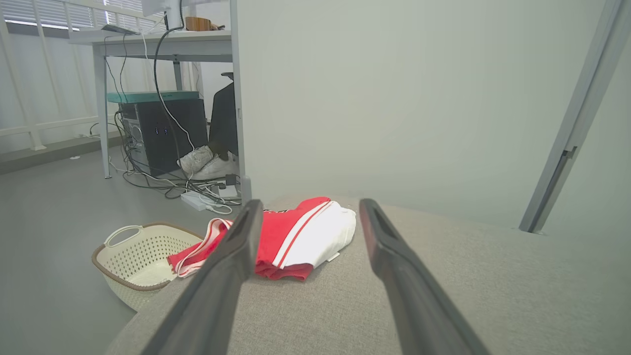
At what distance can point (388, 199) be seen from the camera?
83.1cm

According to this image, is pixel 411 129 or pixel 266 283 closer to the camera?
pixel 266 283

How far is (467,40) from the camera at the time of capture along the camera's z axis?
630mm

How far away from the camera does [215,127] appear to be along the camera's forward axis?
5.052 feet

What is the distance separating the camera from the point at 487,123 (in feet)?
2.197

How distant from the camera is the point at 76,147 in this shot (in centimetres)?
194.8

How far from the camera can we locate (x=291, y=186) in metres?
0.956

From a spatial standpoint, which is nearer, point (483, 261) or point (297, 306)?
point (297, 306)

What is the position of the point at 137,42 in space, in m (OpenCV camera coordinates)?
(-0.756, -0.576, 1.031)

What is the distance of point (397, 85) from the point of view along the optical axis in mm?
722

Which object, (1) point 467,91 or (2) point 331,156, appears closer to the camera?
(1) point 467,91

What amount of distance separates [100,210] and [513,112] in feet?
5.657

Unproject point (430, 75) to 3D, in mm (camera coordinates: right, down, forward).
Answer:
(320, -284, 684)

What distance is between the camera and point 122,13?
2239 mm

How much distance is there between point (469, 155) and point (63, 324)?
1218 millimetres

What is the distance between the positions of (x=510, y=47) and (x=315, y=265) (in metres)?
0.724

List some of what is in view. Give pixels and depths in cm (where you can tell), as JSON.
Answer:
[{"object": "garment", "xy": [301, 238], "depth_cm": 33.3}, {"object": "basket", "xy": [142, 286]}]

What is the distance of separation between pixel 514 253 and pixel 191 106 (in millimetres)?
1747
